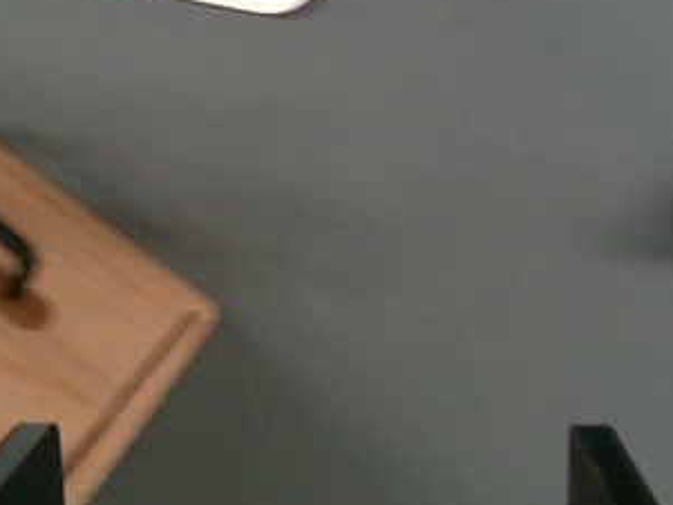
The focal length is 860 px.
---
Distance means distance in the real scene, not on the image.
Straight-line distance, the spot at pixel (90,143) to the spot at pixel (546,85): 31.4cm.
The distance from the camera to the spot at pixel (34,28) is 57.6cm.
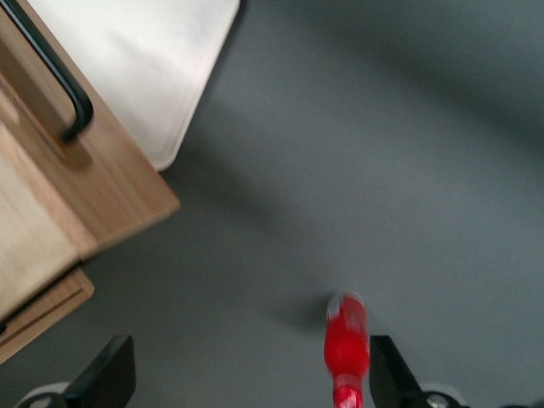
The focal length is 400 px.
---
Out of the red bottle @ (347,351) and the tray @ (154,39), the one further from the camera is the tray.
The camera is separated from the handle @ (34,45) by 25.9cm.
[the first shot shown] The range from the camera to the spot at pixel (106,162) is 60.6cm.
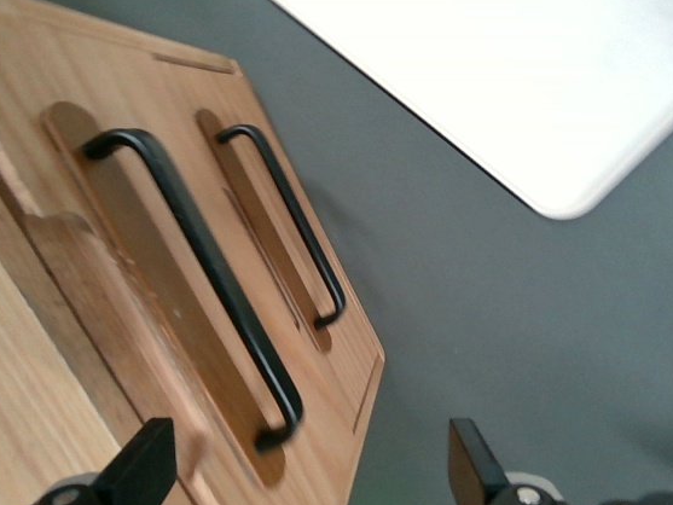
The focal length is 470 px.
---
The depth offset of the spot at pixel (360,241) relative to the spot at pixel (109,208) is 28.1cm.
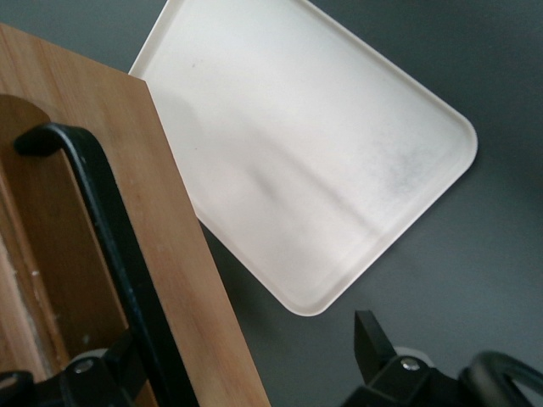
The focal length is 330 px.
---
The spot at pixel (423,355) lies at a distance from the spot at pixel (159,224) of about 30.7cm.
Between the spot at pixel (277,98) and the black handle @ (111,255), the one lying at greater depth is the spot at pixel (277,98).
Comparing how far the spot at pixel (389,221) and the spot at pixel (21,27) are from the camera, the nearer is the spot at pixel (389,221).
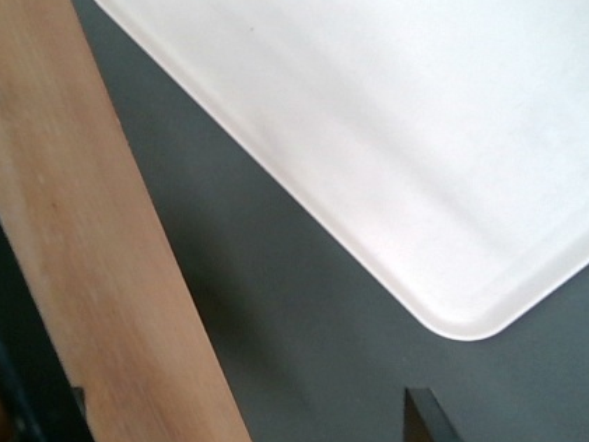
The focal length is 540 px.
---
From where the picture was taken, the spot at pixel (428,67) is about 32.0cm away.
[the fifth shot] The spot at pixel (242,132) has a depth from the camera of 37.4cm.
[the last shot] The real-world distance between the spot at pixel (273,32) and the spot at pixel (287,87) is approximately 3.6cm.
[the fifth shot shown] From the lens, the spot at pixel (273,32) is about 34.9cm away.
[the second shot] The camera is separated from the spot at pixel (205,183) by 54.5cm.
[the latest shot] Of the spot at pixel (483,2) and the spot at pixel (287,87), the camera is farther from the spot at pixel (287,87).
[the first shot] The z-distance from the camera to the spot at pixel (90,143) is 60.2cm.
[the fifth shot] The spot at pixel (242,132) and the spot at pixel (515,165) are 17.6cm apart.
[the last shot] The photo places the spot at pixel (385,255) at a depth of 35.8cm.
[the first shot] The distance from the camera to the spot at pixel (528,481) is 64.7cm.
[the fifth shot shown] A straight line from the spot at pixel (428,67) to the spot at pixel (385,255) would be 12.1cm long.
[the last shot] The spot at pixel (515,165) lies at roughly 31.6cm from the camera.
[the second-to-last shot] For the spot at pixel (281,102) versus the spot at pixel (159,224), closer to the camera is the spot at pixel (159,224).
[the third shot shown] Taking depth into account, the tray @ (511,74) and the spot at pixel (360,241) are 20.6cm apart.
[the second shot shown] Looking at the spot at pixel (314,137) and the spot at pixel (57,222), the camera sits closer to the spot at pixel (57,222).
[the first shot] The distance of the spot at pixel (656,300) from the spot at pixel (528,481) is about 16.7cm.
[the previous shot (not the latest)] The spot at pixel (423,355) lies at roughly 34.0cm from the camera.
